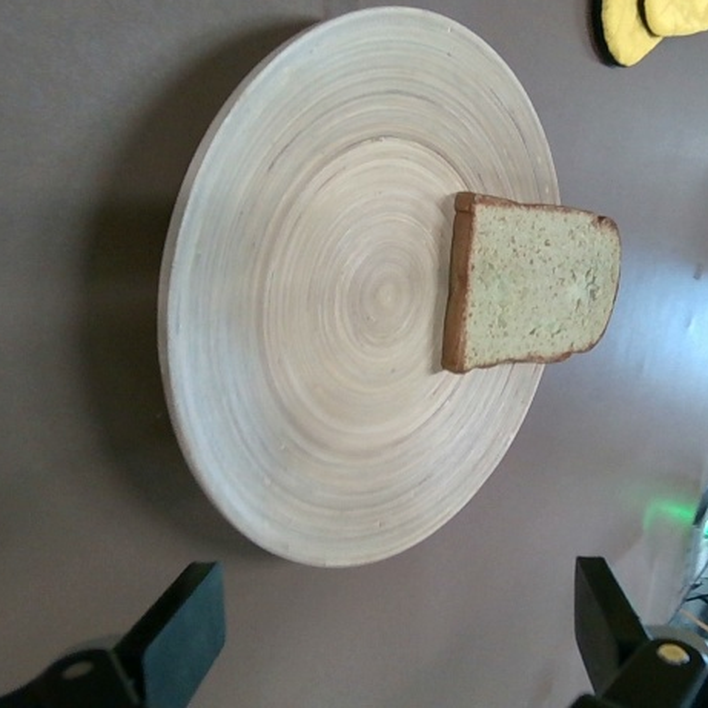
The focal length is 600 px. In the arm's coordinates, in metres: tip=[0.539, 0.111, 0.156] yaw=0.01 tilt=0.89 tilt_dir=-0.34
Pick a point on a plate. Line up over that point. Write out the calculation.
Plate: at (330, 438)
Going straight down, the gripper lands at: (190, 439)
Gap right in the picture ~ 0.090 m
Gap up in the picture ~ -0.048 m
Picture right, in the arm's axes = (cos(yaw), sin(yaw)) = (cos(0.01), sin(0.01)) = (1.000, 0.010)
Picture up, in the arm's axes = (-sin(yaw), cos(yaw)) = (-0.010, 1.000)
Move = gap right * picture right + gap up * picture up = 0.090 * (1.000, 0.010) + (-0.048) * (-0.010, 1.000) = (0.090, -0.047) m
Goal = tip + move = (0.539, 0.111) + (0.090, -0.047) = (0.629, 0.064) m
Length of the move = sqrt(0.090**2 + (-0.047)**2) = 0.102 m
Lined up to begin with (within 0.02 m)? 0.102 >= 0.02, so no
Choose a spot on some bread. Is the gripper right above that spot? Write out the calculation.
Bread: at (535, 269)
Going straight down, the gripper lands at: (190, 439)
Gap right in the picture ~ 0.247 m
Gap up in the picture ~ 0.023 m
Picture right, in the arm's axes = (cos(yaw), sin(yaw)) = (cos(0.01), sin(0.01)) = (1.000, 0.010)
Picture up, in the arm's axes = (-sin(yaw), cos(yaw)) = (-0.010, 1.000)
Move = gap right * picture right + gap up * picture up = 0.247 * (1.000, 0.010) + 0.023 * (-0.010, 1.000) = (0.247, 0.025) m
Goal = tip + move = (0.539, 0.111) + (0.247, 0.025) = (0.786, 0.136) m
Length of the move = sqrt(0.247**2 + 0.025**2) = 0.248 m
Lined up (within 0.02 m)? 0.248 >= 0.02, so no
